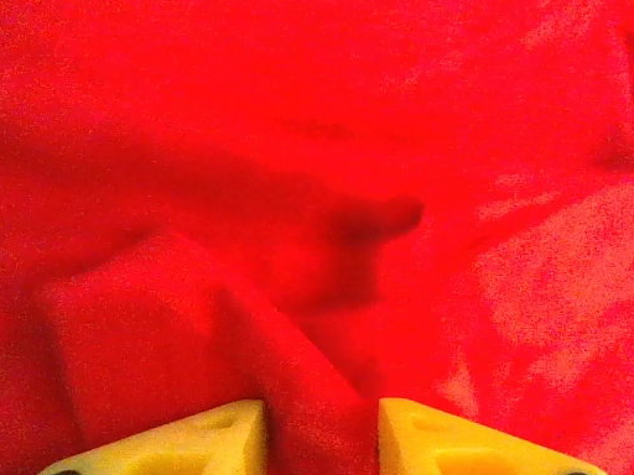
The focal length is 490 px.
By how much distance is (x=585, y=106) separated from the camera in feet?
0.480

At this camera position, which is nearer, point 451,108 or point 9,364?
point 9,364

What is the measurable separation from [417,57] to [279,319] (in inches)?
2.97

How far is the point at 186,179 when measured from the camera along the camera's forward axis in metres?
0.096

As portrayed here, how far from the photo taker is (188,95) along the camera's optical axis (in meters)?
0.099

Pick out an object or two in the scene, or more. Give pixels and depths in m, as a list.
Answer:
- red t-shirt (347, 131): 0.113 m

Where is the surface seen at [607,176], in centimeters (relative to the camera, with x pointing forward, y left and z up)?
(14.7, -8.8, 1.9)

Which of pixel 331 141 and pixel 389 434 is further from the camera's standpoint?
pixel 331 141

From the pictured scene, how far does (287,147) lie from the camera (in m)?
0.105

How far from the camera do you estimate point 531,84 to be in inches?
5.52

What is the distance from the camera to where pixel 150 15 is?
0.097 metres

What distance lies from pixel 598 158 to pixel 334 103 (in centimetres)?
8.9

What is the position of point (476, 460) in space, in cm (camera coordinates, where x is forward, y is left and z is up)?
(7.0, -2.3, -3.3)

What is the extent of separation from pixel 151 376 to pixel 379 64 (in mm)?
87

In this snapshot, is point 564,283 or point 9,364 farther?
point 564,283

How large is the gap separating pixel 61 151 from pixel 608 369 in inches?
5.92

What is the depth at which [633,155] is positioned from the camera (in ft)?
0.506

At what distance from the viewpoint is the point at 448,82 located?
127 millimetres
